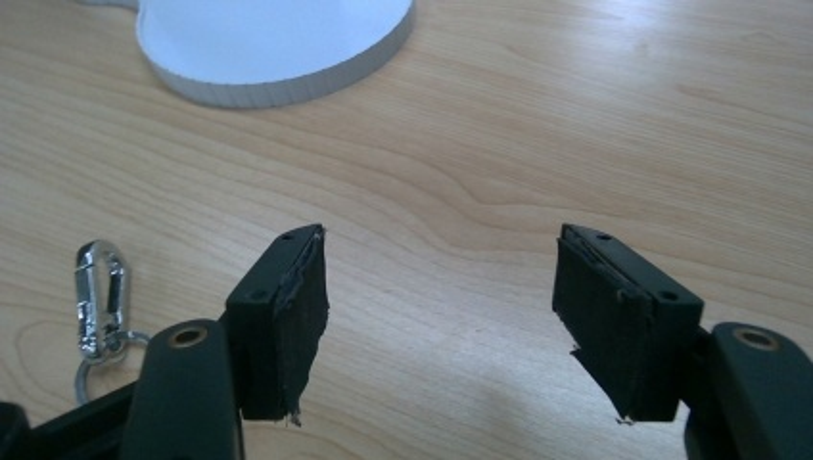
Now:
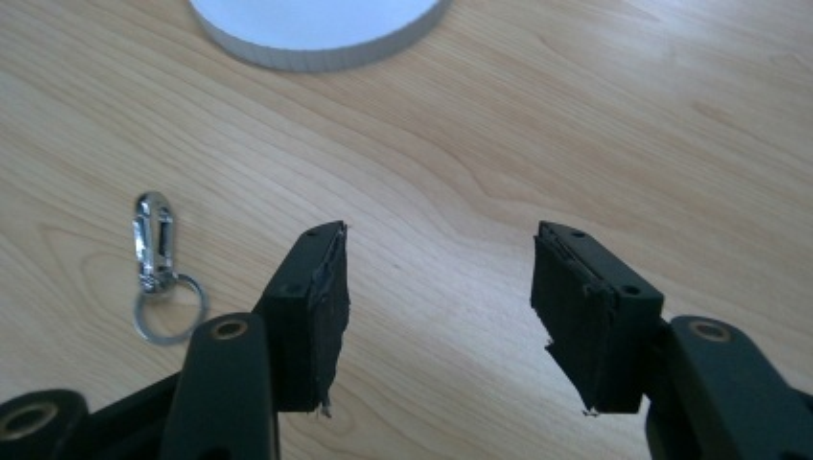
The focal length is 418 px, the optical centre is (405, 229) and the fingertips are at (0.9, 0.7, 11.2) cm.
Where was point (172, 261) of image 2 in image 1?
[124, 318]
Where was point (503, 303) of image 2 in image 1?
[518, 317]
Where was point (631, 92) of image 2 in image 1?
[611, 84]
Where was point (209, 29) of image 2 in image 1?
[167, 78]
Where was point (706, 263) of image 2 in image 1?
[737, 241]
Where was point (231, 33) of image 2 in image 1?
[187, 76]
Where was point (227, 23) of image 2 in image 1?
[183, 69]
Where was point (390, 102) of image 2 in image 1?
[361, 124]
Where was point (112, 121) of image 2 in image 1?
[60, 179]
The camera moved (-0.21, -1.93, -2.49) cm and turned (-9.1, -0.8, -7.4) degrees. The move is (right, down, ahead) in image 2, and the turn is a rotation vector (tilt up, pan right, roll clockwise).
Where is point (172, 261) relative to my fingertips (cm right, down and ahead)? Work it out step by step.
Same point in image 1: (124, 318)
Lens distortion: small
Corrected for the turn = (124, 318) rotated by (9.1, 0.8, 7.4) degrees = (132, 215)
Shift in y = 215 - 261 = -46 px
Pixels from centre = 215 - 229 = -14 px
Depth = (focal length * move down - pixels from centre * move ahead) / shift = (418 * (-1.93) - (-14) * (-2.49)) / (-46) = (-806.74 - 34.86) / (-46) = -841.6 / (-46) = 18.3 cm
Right of the camera = (x - centre x) * depth / focal length = (172 - 405) * 18.3 / 418 = -10.2 cm
Down from the camera = (y - centre y) * depth / focal length = (261 - 229) * 18.3 / 418 = 1.4 cm
From the fingertips = (right, down, depth) - fingertips = (-10.2, 1.4, 18.3) - (0.9, 0.7, 11.2) = (-11.1, 0.7, 7.1) cm
Would closing now pinch that exact spot? no
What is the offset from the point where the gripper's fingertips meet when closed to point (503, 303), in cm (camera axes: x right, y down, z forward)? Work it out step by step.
Same point in image 1: (518, 317)
Lens distortion: small
Corrected for the turn = (518, 317) rotated by (9.1, 0.8, 7.4) degrees = (514, 264)
Shift in y = 264 - 303 = -39 px
Pixels from centre = 264 - 229 = 35 px
Depth = (focal length * move down - pixels from centre * move ahead) / shift = (418 * (-1.93) - 35 * (-2.49)) / (-39) = (-806.74 - (-87.15)) / (-39) = -719.59 / (-39) = 18.5 cm
Right of the camera = (x - centre x) * depth / focal length = (503 - 405) * 18.5 / 418 = 4.3 cm
Down from the camera = (y - centre y) * depth / focal length = (303 - 229) * 18.5 / 418 = 3.3 cm
From the fingertips = (right, down, depth) - fingertips = (4.3, 3.3, 18.5) - (0.9, 0.7, 11.2) = (3.4, 2.6, 7.3) cm
Would closing now pinch that exact spot? no
